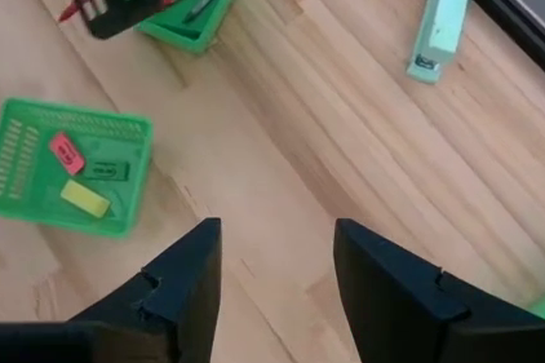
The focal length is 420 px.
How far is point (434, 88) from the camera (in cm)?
44.3
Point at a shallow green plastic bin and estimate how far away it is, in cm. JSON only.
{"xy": [23, 178], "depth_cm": 43.7}
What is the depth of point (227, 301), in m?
0.410
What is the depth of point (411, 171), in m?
0.427
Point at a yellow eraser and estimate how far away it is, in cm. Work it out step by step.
Location: (75, 193)
Edge pixels: (65, 187), (106, 211)
Size in pixels = sqrt((106 - 65)**2 + (211 - 187)**2) = 48 px
Real size ~ 5.0 cm
Depth = focal length * real size / size in pixels = 420 * 5.0 / 48 = 43.8 cm
